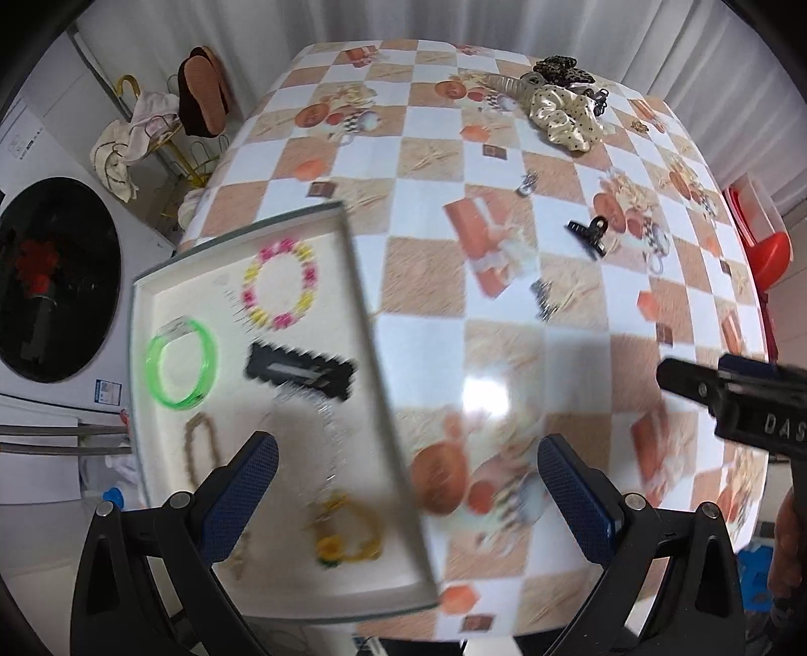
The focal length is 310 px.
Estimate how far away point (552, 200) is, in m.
0.252
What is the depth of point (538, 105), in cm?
26.4
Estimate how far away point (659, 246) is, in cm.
24.3
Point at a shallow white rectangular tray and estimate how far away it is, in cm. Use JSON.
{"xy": [281, 582], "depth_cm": 17.5}
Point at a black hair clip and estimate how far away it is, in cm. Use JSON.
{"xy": [270, 363], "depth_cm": 20.4}
